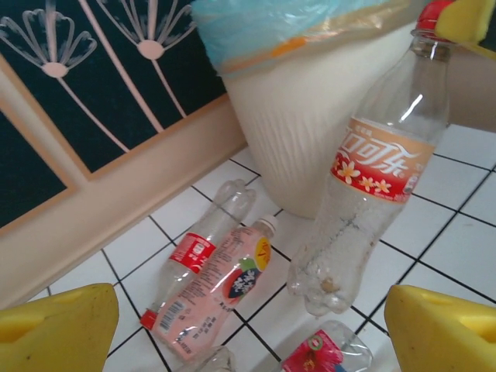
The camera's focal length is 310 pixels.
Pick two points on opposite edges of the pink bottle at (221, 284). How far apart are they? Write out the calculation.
Physical size ≈ 20.4 cm
Edges: (169, 348), (275, 219)
Size in pixels = √((275 - 169)² + (348 - 219)²) = 167 px
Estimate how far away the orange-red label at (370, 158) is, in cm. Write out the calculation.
Physical size ≈ 5.8 cm
Edges: (340, 147), (419, 176)
Size in pixels = √((419 - 340)² + (176 - 147)²) = 84 px
Depth = focal length × physical size / size in pixels = 310 × 5.8 / 84 = 21.4 cm
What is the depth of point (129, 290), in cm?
45.7
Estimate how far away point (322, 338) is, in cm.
28.4
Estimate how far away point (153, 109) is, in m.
0.55
